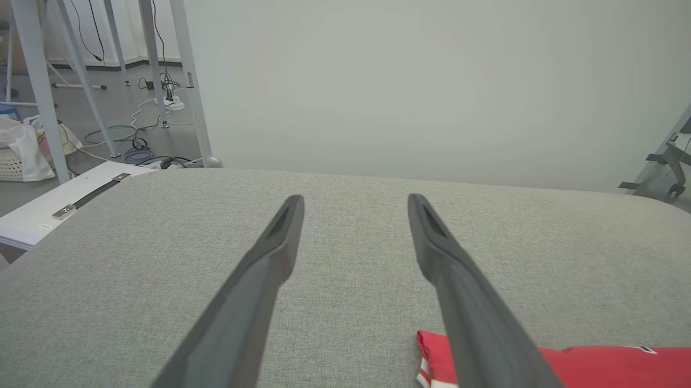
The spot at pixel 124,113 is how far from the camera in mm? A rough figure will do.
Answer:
1558 millimetres.
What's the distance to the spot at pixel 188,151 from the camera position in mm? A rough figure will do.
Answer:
1227 millimetres.
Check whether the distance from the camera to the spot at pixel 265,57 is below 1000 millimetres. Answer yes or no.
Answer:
Yes.
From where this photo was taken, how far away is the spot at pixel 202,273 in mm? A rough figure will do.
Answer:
257 millimetres.
